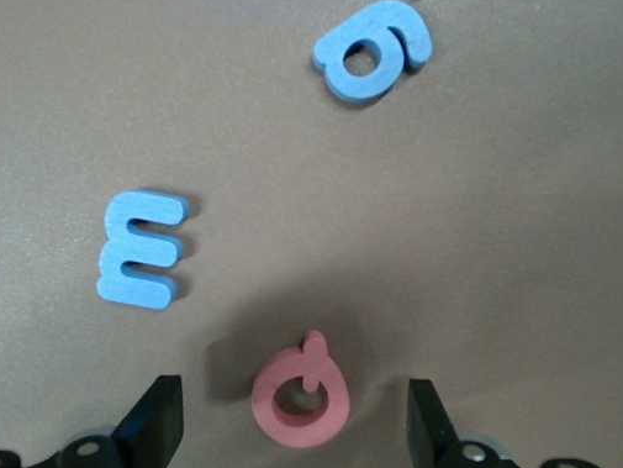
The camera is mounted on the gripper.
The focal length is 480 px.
So how far is the blue three-pronged letter located at (140, 248) from the blue g-like letter located at (371, 47) (millimeters)? A rough figure will do.

95 millimeters

Can you measure pixel (608, 450) to pixel (524, 54) (millimeters)? A rough figure will do.

138 millimeters

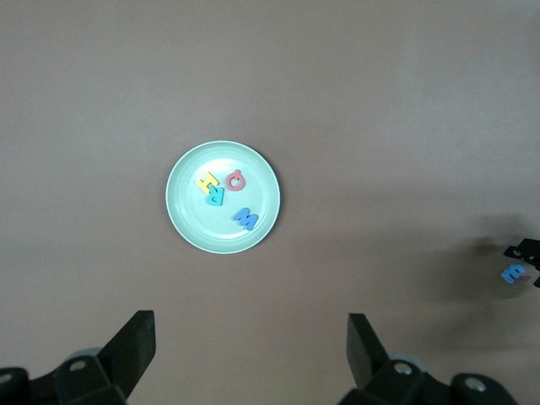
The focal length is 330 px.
So how far is the green plate located at (190, 221) from pixel (391, 167) (millimeters)? A rough figure will do.

380 millimeters

Can you measure pixel (485, 258) to pixel (266, 348) (millimeters)? A rough figure will do.

459 millimeters

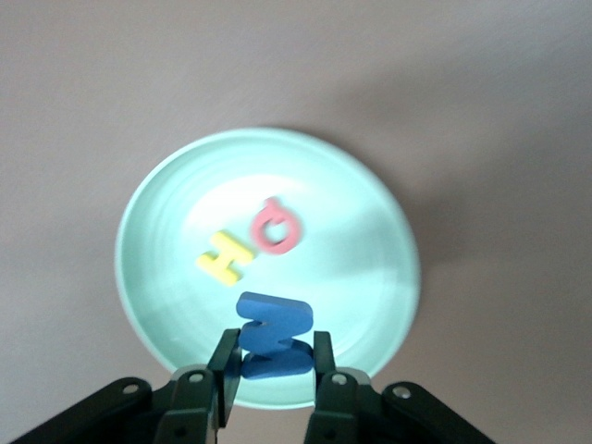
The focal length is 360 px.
So how far is pixel (120, 314) from the blue letter located at (273, 334) (millimeters)? A rough figure will do.

201 millimeters

Can you measure pixel (377, 29) to pixel (237, 332) (millimeters)? A rough figure will do.

187 millimeters

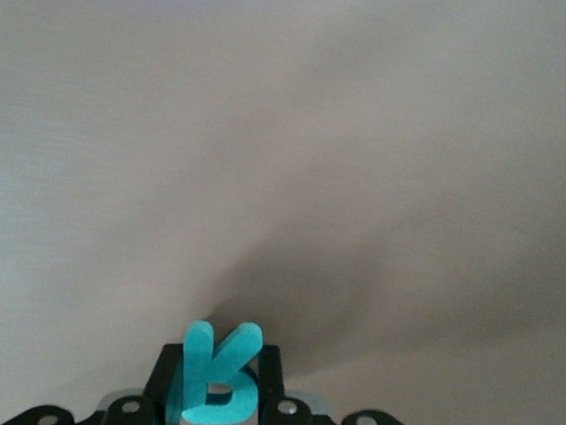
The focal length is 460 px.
So how far is pixel (176, 210) from the teal letter located at (218, 379) (millimeters)? A rough figure will do.

56 millimeters

Can you measure pixel (112, 347) to pixel (520, 167) (millimeters)? A rough figure will do.

153 millimeters

